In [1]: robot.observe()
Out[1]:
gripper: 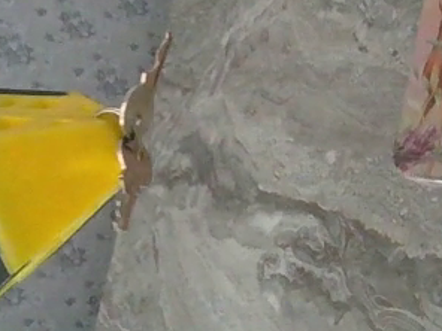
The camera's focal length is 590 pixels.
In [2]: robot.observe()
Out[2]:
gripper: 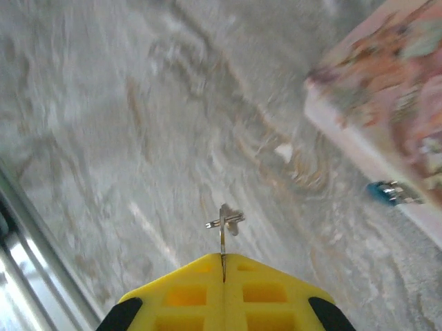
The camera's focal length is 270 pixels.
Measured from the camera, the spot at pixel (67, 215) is 0.355 m away.
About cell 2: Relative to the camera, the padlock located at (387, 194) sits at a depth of 0.233 m.
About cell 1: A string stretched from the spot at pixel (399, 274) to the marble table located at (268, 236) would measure 0.136 m.
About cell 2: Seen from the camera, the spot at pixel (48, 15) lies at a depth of 0.401 m.
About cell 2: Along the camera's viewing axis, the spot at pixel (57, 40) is 0.392 m out.
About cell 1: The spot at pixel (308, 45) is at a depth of 0.475 m.
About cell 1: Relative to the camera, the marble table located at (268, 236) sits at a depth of 0.460 m.
